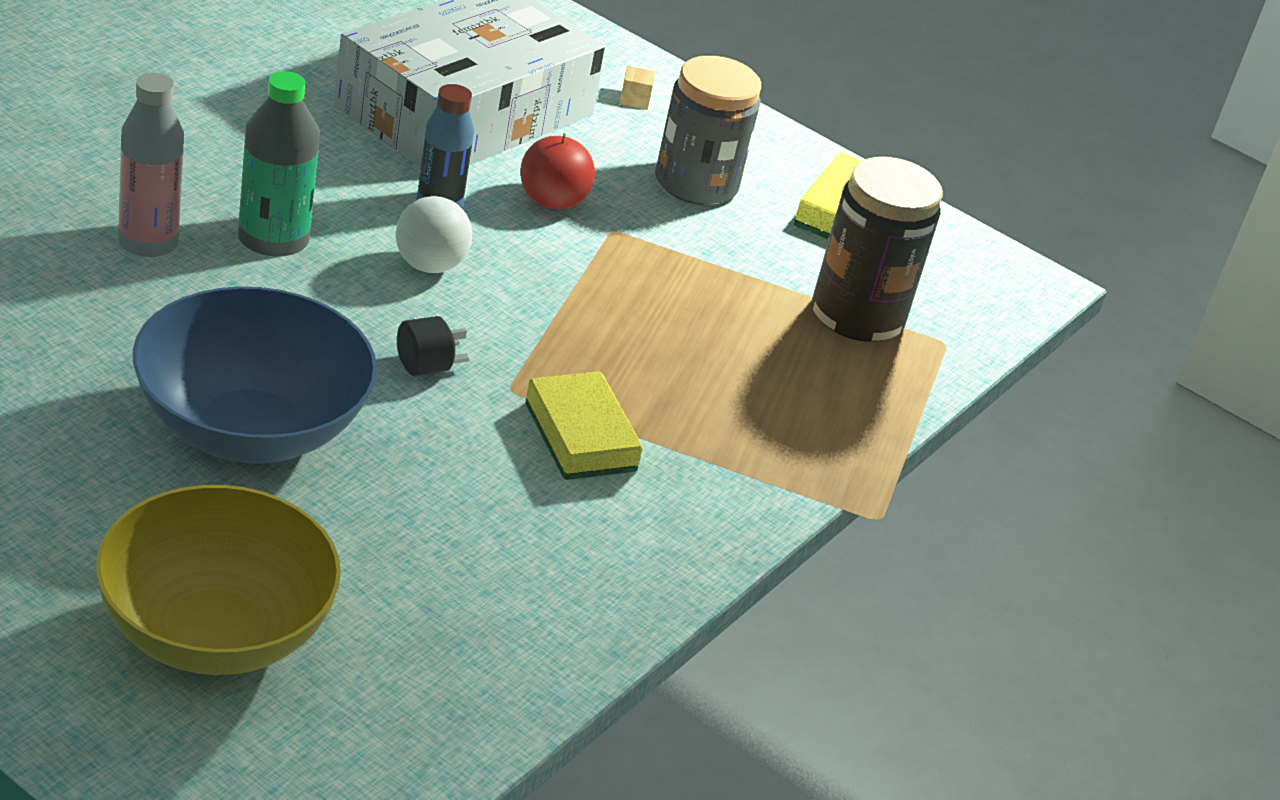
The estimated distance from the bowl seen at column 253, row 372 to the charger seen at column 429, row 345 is 0.5 feet.
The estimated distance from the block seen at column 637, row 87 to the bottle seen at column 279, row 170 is 1.5 feet.
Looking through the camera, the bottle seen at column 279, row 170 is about 6.0 feet away.
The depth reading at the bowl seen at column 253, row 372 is 5.7 feet.
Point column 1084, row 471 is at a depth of 9.5 feet.
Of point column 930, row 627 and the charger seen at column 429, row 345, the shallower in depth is the charger seen at column 429, row 345.
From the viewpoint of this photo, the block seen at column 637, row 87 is 7.1 feet away.
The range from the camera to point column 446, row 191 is 6.4 feet.
